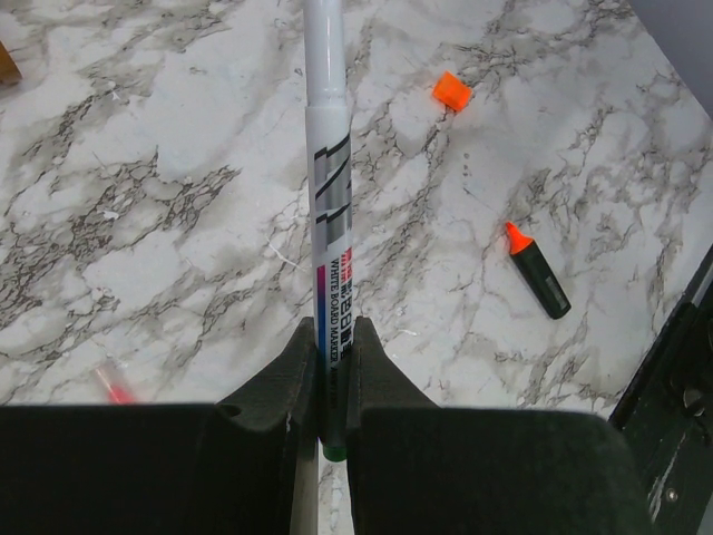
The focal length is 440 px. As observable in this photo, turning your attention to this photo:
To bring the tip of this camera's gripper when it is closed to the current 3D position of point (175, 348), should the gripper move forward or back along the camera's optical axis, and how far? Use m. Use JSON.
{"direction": "forward", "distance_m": 0.134}

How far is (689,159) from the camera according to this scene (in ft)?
1.748

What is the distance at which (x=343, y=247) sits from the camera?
10.3 centimetres

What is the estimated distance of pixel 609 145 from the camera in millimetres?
483

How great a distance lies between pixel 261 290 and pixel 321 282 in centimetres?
21.5

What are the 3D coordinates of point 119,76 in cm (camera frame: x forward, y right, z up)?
(30.4, -16.9, 13.8)

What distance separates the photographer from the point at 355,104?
371 millimetres

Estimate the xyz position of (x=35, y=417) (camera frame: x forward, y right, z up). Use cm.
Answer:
(3.4, -2.5, -1.1)

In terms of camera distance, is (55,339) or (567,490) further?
(55,339)

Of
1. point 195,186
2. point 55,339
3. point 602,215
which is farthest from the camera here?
point 602,215

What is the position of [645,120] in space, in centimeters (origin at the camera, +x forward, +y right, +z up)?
(51.6, 34.1, 18.2)

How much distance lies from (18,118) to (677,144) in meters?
0.663

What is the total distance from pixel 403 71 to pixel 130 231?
0.270 metres

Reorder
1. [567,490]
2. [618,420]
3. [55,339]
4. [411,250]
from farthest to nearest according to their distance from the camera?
[618,420] → [411,250] → [55,339] → [567,490]

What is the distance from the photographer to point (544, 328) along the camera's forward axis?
15.65 inches

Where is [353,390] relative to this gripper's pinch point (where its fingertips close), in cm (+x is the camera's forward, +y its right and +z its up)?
(-6.3, 0.5, -0.4)

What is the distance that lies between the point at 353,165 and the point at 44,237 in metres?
0.221

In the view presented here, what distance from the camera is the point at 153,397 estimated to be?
27.2 centimetres

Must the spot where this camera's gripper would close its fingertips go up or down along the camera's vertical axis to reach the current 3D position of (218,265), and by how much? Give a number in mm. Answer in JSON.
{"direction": "up", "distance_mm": 24}

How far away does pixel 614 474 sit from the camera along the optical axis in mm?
31

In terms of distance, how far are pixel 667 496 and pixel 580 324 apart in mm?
180

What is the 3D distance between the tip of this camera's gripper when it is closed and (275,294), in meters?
0.173

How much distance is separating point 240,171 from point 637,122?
469 mm

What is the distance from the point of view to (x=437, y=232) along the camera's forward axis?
375mm

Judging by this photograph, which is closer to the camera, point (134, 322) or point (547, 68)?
point (134, 322)

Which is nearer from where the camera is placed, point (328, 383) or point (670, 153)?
point (328, 383)

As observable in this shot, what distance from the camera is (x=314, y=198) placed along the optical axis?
0.098 meters
